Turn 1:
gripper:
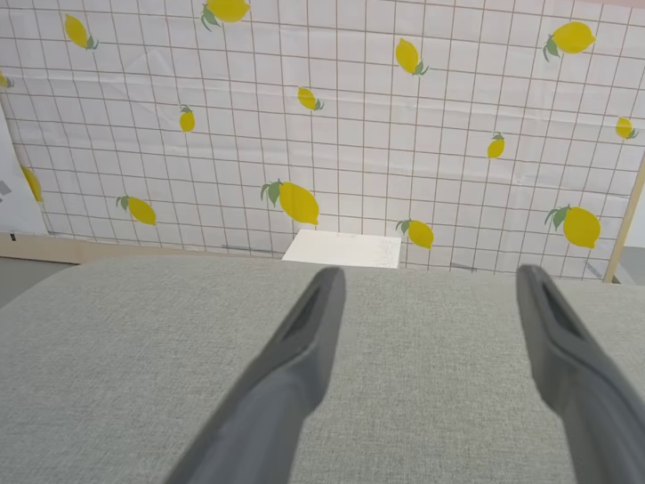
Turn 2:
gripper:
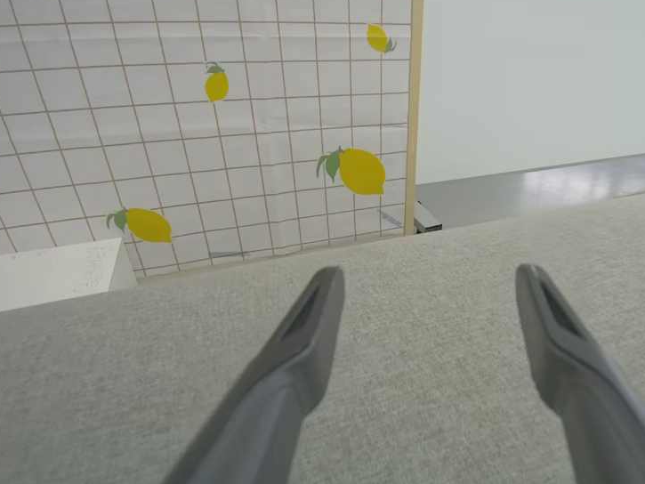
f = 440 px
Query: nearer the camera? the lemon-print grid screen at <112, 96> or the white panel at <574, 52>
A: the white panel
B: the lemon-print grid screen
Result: B
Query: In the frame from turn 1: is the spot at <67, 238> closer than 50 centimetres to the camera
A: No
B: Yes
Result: A
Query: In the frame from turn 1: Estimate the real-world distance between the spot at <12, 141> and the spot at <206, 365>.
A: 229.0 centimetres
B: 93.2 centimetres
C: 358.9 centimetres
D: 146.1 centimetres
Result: B
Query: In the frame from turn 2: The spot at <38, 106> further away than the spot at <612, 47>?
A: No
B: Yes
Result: A
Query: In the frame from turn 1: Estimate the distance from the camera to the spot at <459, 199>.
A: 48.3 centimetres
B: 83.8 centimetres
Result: B
